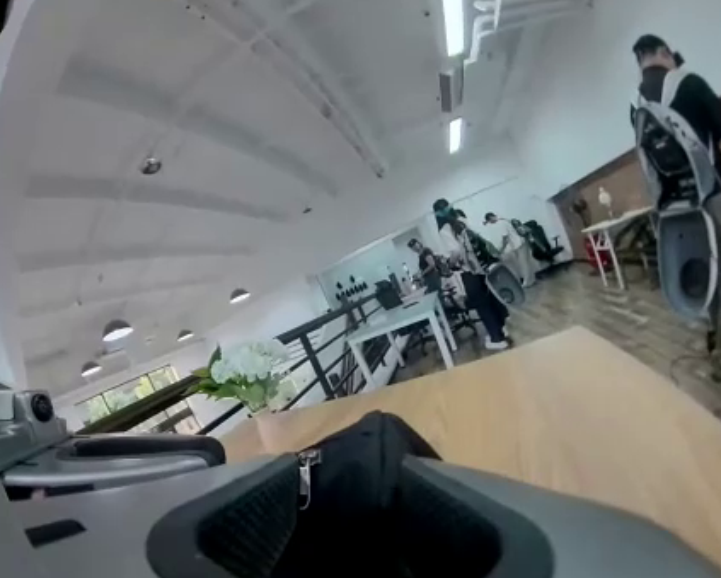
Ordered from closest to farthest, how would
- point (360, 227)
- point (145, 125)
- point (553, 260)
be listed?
1. point (145, 125)
2. point (553, 260)
3. point (360, 227)

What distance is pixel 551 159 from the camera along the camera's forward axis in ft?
11.68

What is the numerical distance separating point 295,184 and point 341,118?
1.82 metres

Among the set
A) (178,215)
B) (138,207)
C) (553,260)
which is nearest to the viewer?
(138,207)

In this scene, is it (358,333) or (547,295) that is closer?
(358,333)

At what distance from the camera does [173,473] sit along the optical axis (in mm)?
77

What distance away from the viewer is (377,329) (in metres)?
2.06

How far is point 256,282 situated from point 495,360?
605.1 centimetres

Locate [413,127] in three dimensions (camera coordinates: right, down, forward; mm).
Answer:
(949, -2896, 4288)

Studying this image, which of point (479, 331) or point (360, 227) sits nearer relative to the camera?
point (479, 331)

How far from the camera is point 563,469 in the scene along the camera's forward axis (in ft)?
0.65

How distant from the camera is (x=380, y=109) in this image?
11.689 feet

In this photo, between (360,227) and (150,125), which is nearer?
(150,125)

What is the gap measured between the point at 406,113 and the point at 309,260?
11.923 ft

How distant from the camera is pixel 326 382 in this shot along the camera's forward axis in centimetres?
180.6

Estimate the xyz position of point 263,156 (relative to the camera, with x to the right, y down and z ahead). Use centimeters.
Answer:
(-141.6, -203.7, 358.2)

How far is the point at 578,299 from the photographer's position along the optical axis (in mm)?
2587

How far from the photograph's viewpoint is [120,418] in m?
0.59

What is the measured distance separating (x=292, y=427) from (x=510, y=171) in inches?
227.67

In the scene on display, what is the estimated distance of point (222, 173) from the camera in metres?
3.50

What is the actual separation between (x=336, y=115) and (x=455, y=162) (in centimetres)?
293.1

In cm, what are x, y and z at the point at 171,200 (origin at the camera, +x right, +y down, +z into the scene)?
(-285.4, -146.3, 335.1)

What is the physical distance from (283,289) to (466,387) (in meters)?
5.77
